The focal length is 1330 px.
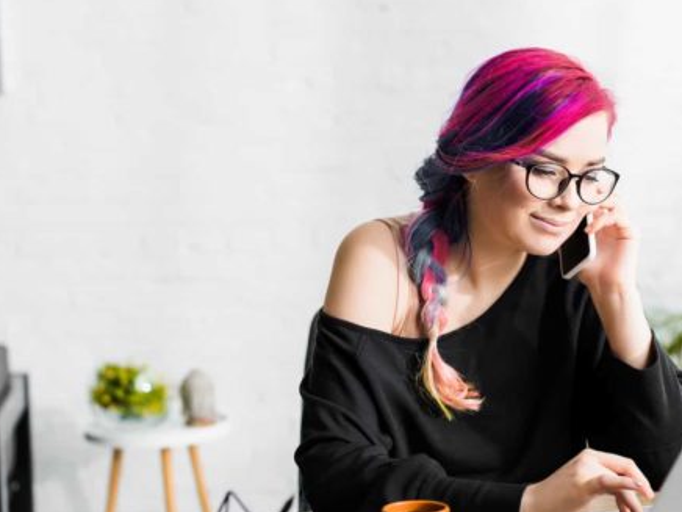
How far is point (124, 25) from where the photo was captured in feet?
12.3

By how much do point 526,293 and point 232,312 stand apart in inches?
83.7

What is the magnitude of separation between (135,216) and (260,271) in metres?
0.39

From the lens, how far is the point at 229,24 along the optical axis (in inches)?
148

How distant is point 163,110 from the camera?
378cm

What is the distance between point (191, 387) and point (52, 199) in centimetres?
71

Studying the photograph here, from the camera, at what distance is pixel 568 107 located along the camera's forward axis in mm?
1620

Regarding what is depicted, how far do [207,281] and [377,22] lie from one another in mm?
888

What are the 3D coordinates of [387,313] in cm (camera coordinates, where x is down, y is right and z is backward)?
(8, 6, -172)

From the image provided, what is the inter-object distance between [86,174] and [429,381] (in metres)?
2.29

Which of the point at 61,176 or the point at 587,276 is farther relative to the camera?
the point at 61,176

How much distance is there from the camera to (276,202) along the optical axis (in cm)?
383

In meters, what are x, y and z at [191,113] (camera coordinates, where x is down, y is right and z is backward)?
(-0.40, -0.42, -3.79)

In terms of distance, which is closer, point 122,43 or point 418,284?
point 418,284

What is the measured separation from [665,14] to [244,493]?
1.88 m

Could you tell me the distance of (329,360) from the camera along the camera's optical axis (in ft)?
5.45

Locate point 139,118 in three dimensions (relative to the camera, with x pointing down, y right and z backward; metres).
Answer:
(-0.39, -0.57, -3.77)

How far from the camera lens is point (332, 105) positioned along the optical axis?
12.5 ft

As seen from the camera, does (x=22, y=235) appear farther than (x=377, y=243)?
Yes

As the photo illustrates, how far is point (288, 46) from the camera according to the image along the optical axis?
12.4 feet

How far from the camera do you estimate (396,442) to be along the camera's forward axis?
5.54ft
